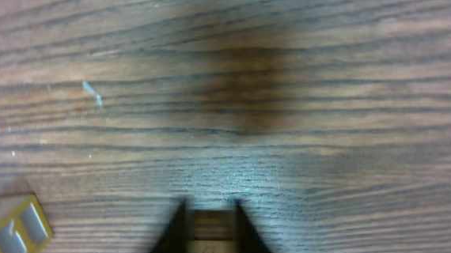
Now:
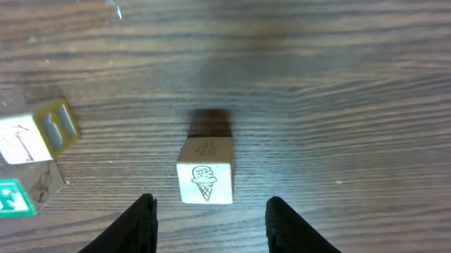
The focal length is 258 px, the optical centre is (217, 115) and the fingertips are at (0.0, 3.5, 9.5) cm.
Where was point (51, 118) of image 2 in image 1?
[13, 226]
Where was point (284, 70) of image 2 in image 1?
[299, 170]
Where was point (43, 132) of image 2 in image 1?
out of view
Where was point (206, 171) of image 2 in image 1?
out of view
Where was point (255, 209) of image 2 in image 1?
out of view
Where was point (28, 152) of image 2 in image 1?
out of view
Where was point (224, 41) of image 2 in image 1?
[225, 137]
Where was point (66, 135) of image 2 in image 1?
[34, 242]
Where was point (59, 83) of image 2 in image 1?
[28, 177]
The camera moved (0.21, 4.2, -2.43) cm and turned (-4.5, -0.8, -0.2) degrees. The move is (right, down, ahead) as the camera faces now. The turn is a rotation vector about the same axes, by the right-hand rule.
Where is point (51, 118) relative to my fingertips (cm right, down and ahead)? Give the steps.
Match in image 1: (13, 226)
Lens distortion: small
Corrected for the turn = (13, 226) rotated by (4.5, 0.8, 0.2) degrees = (24, 201)
Shift in y = 201 − 118 = 83 px
Pixels from centre = 201 − 115 = 86 px
Depth = (focal length × move down − pixels from centre × move ahead) ÷ shift = (258 × 4.2 − 86 × (-2.43)) ÷ 83 = (1083.6 − (-208.98)) ÷ 83 = 1292.58 ÷ 83 = 15.6 cm
Right of the camera = (x − centre x) × depth ÷ focal length = (51 − 217) × 15.6 ÷ 258 = -10.0 cm
Down from the camera = (y − centre y) × depth ÷ focal length = (118 − 115) × 15.6 ÷ 258 = 0.2 cm
Offset = (right, down, depth) − fingertips = (-10.0, 0.2, 15.6) − (0.0, 3.5, 9.5) = (-10.0, -3.3, 6.1) cm
Between the fingers? no
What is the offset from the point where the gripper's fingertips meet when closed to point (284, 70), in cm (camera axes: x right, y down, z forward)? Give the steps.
Match in image 1: (299, 170)
Lens distortion: small
Corrected for the turn = (299, 170) rotated by (4.5, 0.8, 0.2) degrees = (302, 150)
Shift in y = 150 − 70 = 80 px
Pixels from centre = 150 − 115 = 35 px
Depth = (focal length × move down − pixels from centre × move ahead) ÷ shift = (258 × 4.2 − 35 × (-2.43)) ÷ 80 = (1083.6 − (-85.05)) ÷ 80 = 1168.65 ÷ 80 = 14.6 cm
Right of the camera = (x − centre x) × depth ÷ focal length = (284 − 217) × 14.6 ÷ 258 = 3.8 cm
Down from the camera = (y − centre y) × depth ÷ focal length = (70 − 115) × 14.6 ÷ 258 = -2.5 cm
Offset = (right, down, depth) − fingertips = (3.8, -2.5, 14.6) − (0.0, 3.5, 9.5) = (3.8, -6.0, 5.1) cm
Between the fingers? no
